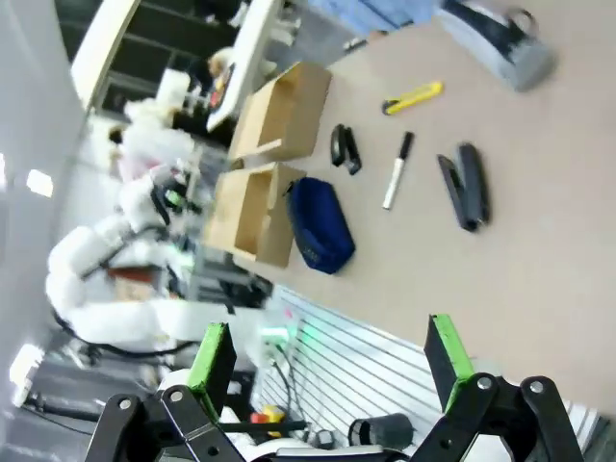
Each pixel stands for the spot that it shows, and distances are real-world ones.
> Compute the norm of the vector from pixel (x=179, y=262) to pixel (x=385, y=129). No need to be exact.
approx 2.06 m
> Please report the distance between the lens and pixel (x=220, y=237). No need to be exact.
That's 1.04 m.
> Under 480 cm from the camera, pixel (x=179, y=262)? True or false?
True
